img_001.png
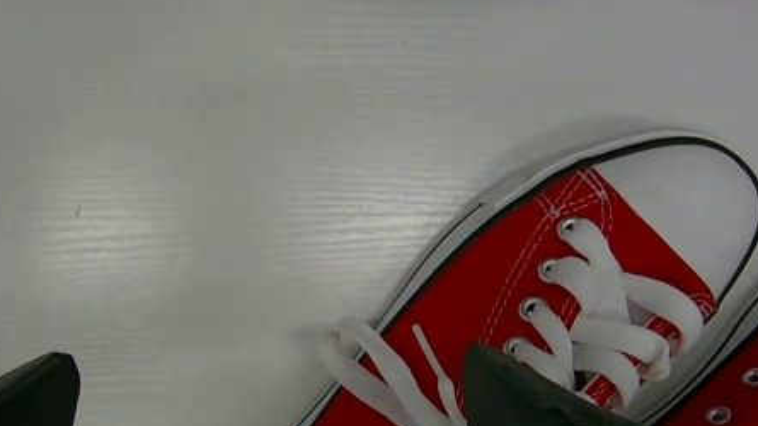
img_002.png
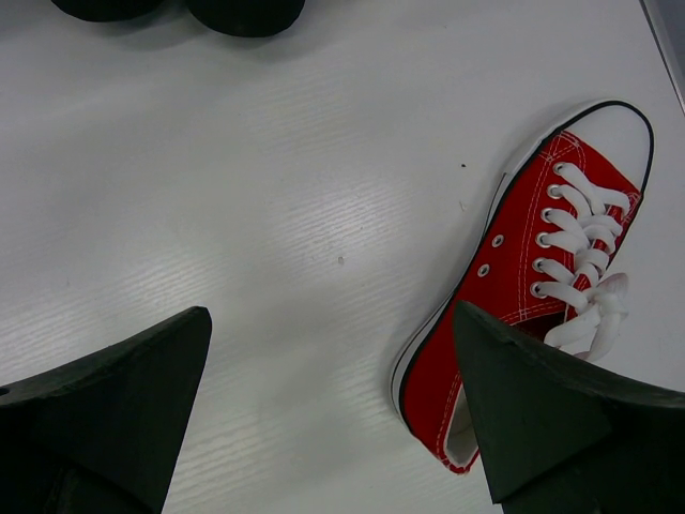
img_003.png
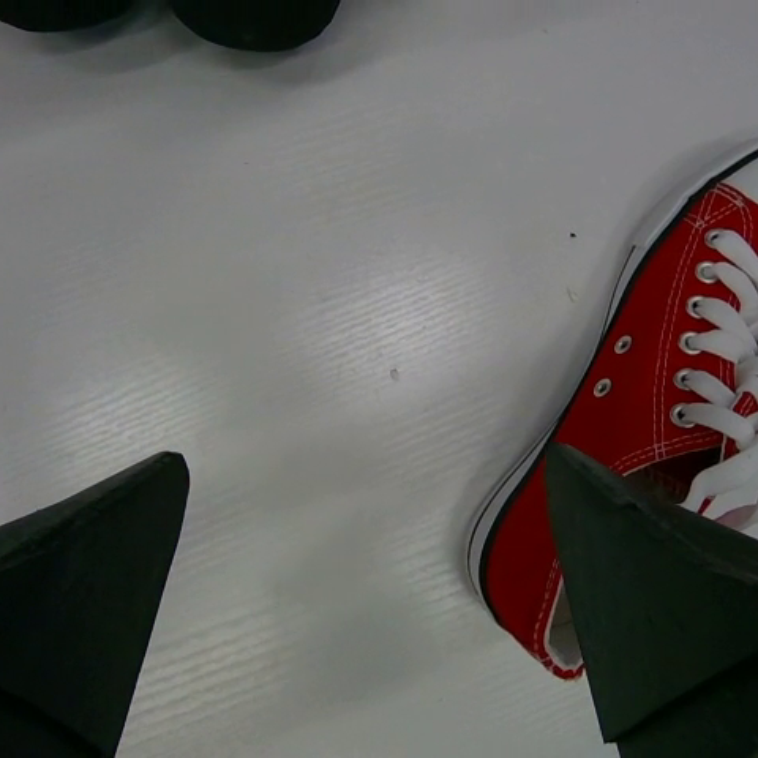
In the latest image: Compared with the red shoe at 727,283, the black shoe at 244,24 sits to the left in the photo.
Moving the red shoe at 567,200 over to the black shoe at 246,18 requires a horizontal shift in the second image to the left.
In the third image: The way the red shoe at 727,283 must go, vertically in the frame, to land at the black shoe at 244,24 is up.
